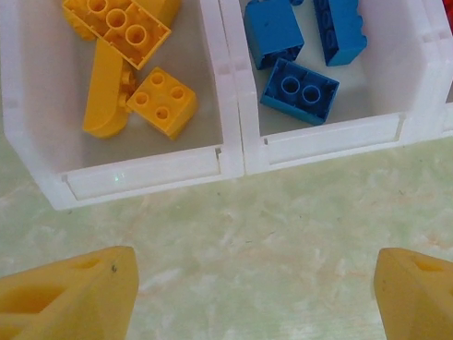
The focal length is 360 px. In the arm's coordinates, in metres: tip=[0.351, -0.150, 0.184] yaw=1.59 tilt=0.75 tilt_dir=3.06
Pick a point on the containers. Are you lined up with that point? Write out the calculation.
Containers: pixel (233, 157)
Going straight down, the gripper lands at: (234, 227)
Gap right in the image: about -0.003 m
Gap up in the image: about 0.043 m
Image right, in the arm's axes = (cos(yaw), sin(yaw)) = (cos(1.59), sin(1.59)) = (-0.019, 1.000)
Image up, in the arm's axes = (-sin(yaw), cos(yaw)) = (-1.000, -0.019)
Move = gap right * image right + gap up * image up = -0.003 * (-0.019, 1.000) + 0.043 * (-1.000, -0.019) = (-0.043, -0.004) m
New position = tip + move = (0.351, -0.150) + (-0.043, -0.004) = (0.308, -0.154) m
Distance to move = sqrt((-0.043)^2 + (-0.004)^2) = 0.043 m
Lined up (within 0.02 m)? 0.043 >= 0.02, so no
